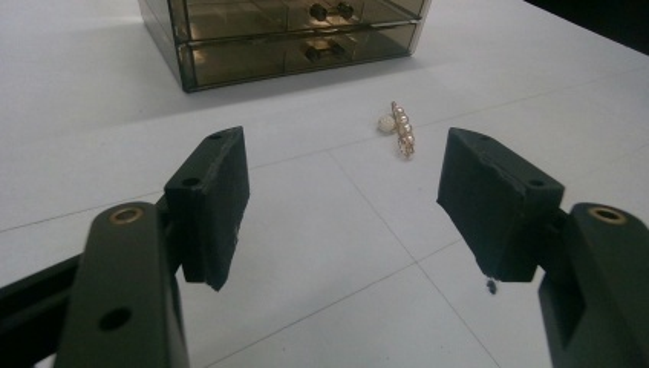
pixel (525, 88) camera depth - 13.3in.
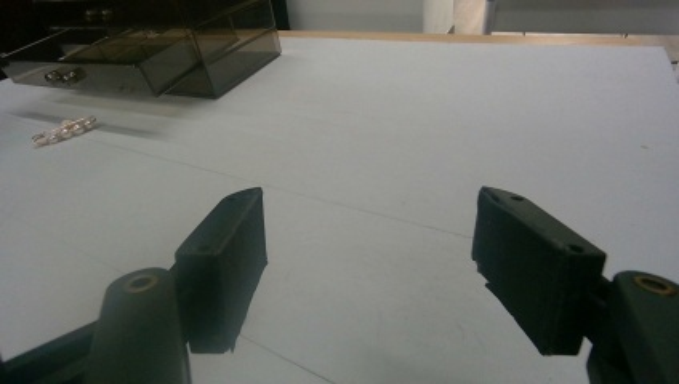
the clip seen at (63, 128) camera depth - 13.0in.
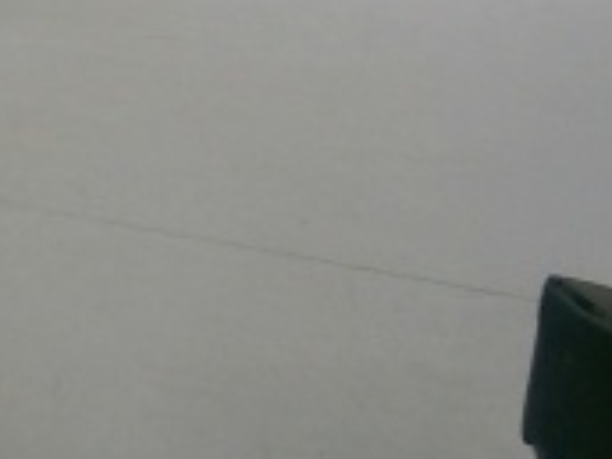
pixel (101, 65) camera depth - 11.4in.
